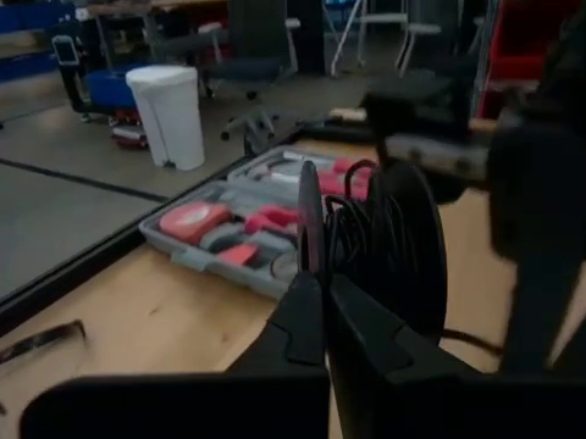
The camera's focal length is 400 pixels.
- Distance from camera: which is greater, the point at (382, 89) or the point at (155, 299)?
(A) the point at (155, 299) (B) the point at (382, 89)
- A
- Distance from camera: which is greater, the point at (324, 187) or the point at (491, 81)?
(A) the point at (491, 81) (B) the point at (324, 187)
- A
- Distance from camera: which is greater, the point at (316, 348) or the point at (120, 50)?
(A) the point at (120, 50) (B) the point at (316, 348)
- A
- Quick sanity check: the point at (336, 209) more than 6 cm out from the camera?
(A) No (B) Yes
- B
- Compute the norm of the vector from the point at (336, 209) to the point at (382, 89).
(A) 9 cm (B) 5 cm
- B
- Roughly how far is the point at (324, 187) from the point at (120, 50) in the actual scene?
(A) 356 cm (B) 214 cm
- A
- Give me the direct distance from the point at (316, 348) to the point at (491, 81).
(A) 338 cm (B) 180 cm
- B
